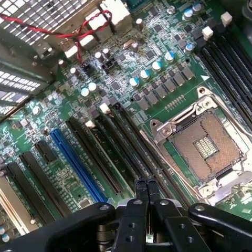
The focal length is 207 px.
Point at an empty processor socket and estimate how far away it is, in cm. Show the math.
Pixel: (207, 145)
Opposite edges: (189, 123), (224, 171)
Apparent size = √((224 - 189)² + (171 - 123)²) = 59 px
Actual size ≈ 5.7 cm
Distance from the camera = focal length × actual size / apparent size = 207 × 5.7 / 59 = 20.0 cm
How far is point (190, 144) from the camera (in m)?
0.201
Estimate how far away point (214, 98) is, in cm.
19.5
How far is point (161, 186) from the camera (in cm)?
20.3
